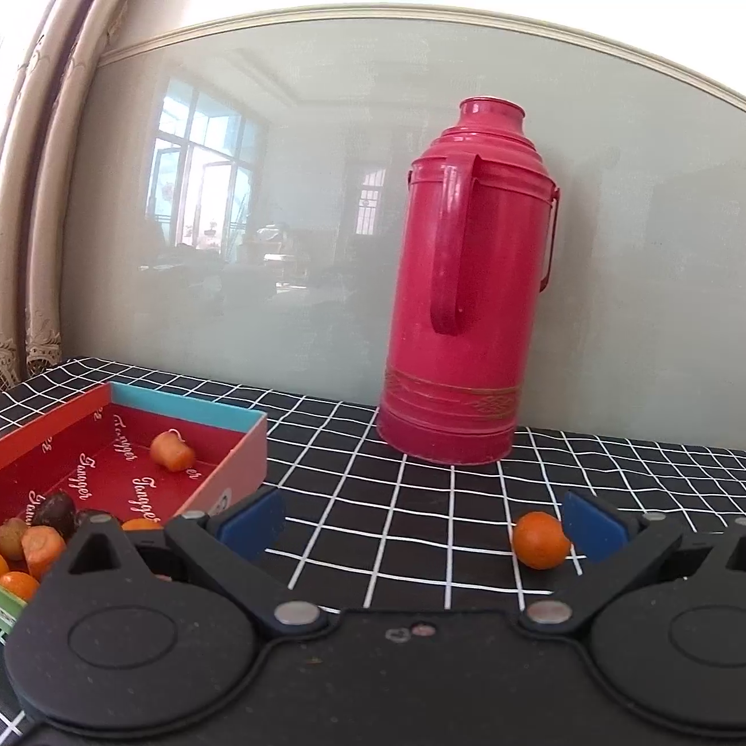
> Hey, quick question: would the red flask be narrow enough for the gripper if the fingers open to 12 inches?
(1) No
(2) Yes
2
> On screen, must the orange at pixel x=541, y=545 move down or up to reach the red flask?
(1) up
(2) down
1
